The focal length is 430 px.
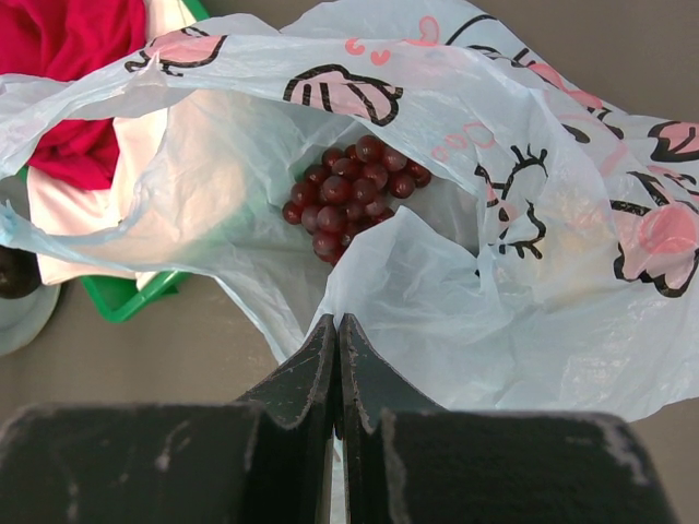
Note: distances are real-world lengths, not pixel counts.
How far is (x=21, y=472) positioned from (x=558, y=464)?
0.127ft

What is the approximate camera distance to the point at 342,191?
0.316m

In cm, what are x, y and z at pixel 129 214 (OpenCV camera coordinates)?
(-15.5, -3.6, 29.9)

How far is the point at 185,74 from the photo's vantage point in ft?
0.556

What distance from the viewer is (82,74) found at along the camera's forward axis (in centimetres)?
40.2

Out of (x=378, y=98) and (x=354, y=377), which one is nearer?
(x=354, y=377)

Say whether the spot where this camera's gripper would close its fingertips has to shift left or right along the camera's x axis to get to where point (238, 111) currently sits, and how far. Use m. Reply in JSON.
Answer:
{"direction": "left", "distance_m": 0.073}

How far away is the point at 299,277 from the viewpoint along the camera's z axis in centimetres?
37.3

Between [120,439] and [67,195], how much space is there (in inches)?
18.38

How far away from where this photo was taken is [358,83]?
0.163 meters

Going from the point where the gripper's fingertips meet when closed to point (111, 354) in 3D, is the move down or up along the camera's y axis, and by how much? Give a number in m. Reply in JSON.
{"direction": "down", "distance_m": 0.076}

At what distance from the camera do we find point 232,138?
30.5cm

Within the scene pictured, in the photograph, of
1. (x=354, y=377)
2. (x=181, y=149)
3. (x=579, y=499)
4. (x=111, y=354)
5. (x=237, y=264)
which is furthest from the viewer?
(x=111, y=354)

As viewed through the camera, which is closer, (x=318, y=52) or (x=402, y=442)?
(x=402, y=442)

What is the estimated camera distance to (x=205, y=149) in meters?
0.303

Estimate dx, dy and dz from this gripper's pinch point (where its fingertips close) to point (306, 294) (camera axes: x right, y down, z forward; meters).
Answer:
(-0.033, 0.004, 0.218)

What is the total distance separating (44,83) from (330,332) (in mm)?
185

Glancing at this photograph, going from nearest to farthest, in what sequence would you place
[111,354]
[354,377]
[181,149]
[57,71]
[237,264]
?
[354,377]
[181,149]
[237,264]
[57,71]
[111,354]

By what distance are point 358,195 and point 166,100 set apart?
156 millimetres

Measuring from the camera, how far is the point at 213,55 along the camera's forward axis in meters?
0.165

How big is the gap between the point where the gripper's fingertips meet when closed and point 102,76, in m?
0.136

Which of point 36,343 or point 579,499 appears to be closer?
point 579,499

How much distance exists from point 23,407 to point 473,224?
1.767 feet

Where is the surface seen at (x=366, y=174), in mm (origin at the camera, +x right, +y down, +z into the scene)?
(13, -70, 325)

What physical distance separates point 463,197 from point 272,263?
173 mm

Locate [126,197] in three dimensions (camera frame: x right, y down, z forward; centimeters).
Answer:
(-21.4, -6.6, 40.8)

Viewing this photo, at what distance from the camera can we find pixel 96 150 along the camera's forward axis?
0.418 metres
